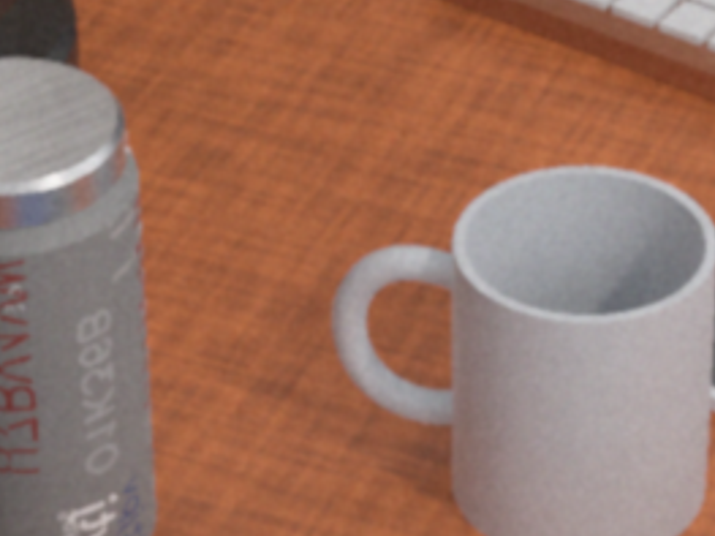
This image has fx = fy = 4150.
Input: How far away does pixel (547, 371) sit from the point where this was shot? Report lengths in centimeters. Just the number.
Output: 115.5
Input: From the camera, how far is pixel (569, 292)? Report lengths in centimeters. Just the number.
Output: 122.5
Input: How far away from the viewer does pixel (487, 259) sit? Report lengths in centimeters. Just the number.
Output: 120.2
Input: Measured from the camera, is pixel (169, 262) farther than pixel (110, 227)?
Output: yes
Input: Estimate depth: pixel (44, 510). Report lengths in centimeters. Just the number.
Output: 115.8
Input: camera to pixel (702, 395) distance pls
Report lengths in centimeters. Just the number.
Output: 118.5
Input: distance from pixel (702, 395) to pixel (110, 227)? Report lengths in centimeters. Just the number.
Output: 18.5
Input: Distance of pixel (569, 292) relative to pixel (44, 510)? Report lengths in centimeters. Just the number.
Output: 17.5
